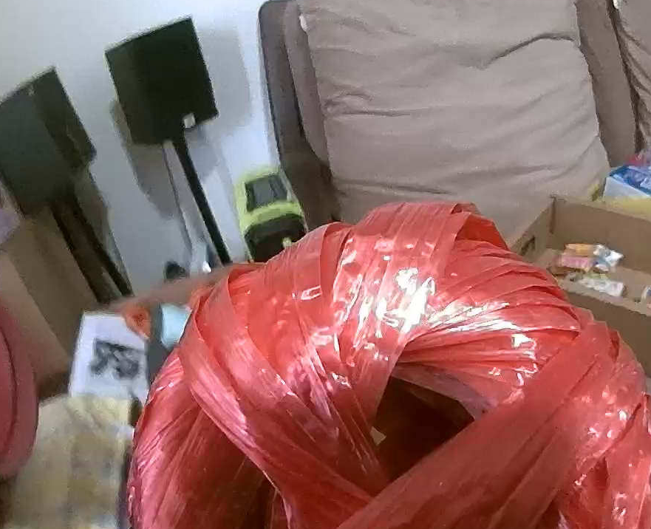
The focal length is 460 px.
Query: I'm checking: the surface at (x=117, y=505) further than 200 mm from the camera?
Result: Yep
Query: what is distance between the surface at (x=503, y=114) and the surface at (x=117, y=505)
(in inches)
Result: 29.6 in
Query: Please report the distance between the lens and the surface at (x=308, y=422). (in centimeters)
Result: 6.0 cm
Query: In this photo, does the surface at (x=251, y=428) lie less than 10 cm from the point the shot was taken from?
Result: Yep
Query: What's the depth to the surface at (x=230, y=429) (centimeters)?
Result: 6.2 cm
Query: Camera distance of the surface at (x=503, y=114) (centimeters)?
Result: 69.9 cm
